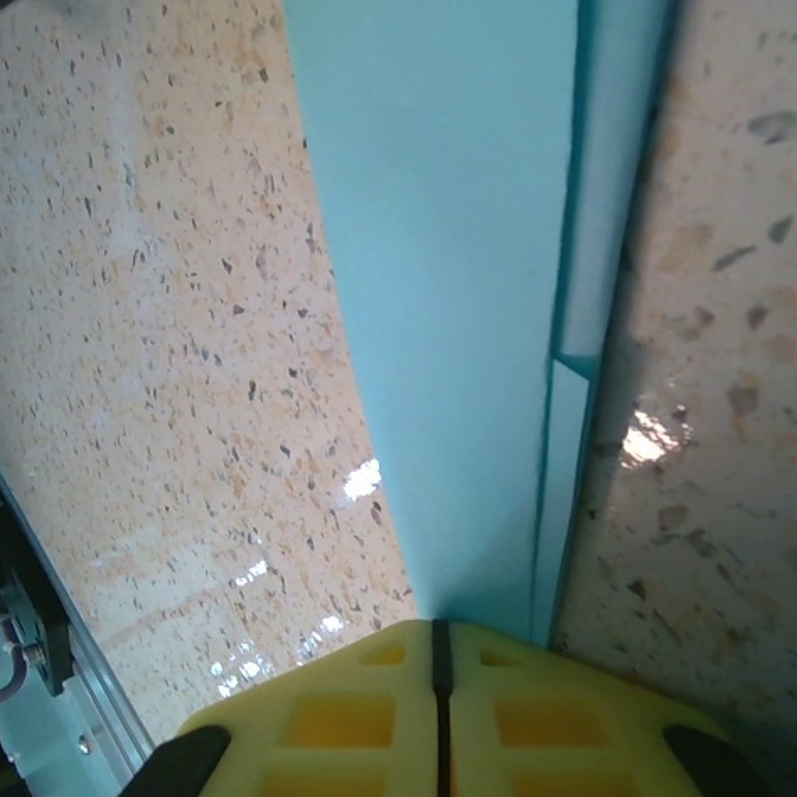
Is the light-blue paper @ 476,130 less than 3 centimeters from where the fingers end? no
